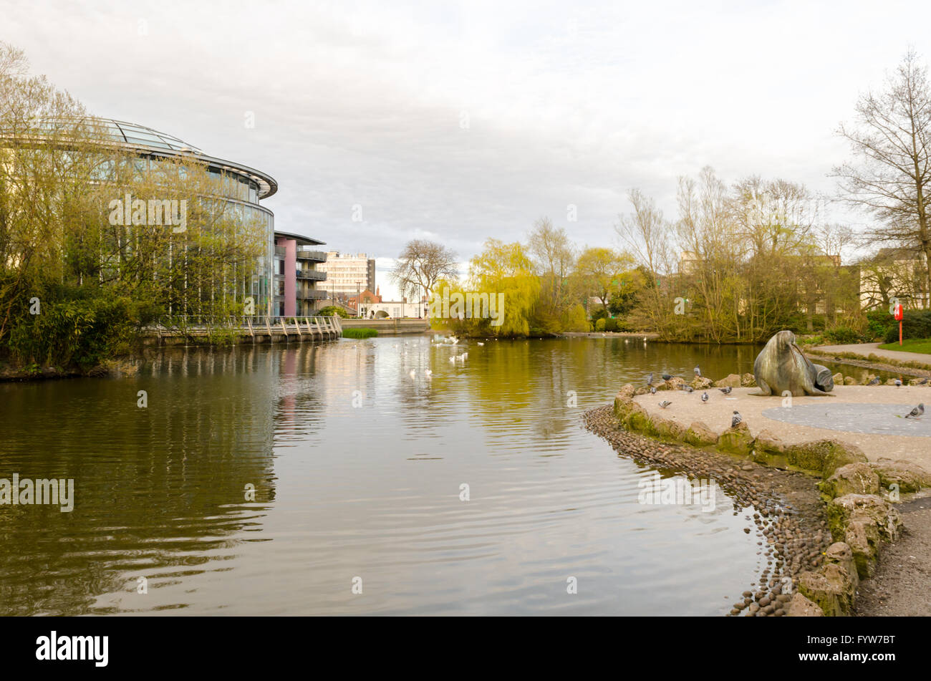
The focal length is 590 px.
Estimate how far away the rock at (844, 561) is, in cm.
459.0
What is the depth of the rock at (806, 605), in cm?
391.4
